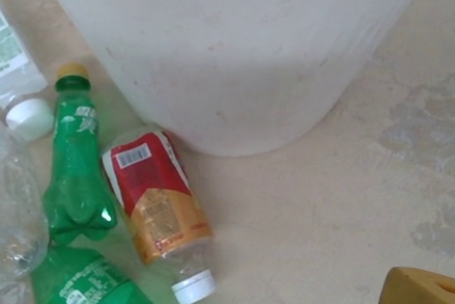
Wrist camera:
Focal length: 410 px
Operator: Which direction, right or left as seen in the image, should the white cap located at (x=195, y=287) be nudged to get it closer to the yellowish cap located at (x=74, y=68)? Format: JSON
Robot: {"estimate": "left"}
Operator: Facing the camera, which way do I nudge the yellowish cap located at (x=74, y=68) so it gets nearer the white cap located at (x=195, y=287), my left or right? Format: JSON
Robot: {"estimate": "left"}
